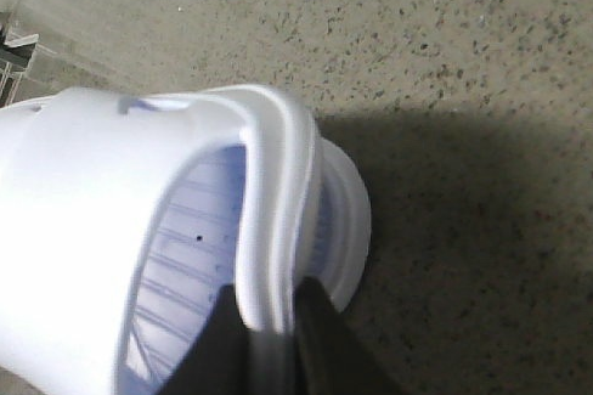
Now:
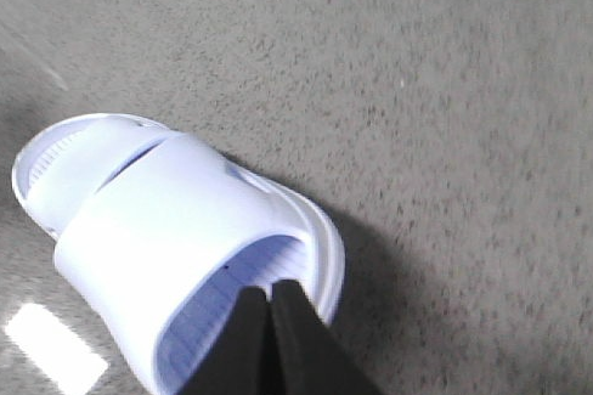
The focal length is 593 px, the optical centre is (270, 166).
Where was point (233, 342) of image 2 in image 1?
on the gripper
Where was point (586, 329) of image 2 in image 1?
out of view
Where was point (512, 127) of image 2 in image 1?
out of view
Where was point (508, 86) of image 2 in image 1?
out of view
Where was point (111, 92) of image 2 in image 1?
hidden
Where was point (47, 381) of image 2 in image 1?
out of view
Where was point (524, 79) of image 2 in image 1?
out of view
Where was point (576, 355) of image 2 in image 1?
out of view
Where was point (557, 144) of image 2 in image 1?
out of view
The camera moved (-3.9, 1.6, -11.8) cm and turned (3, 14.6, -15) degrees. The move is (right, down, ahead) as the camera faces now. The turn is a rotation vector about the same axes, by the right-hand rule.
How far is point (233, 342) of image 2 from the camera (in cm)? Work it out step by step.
In image 1: it moves with the camera, so can't triangulate
Depth by eye ≈ 9.0 cm
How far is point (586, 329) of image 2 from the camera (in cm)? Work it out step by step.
In image 1: out of view, so can't triangulate
Depth by eye ≈ 23.2 cm
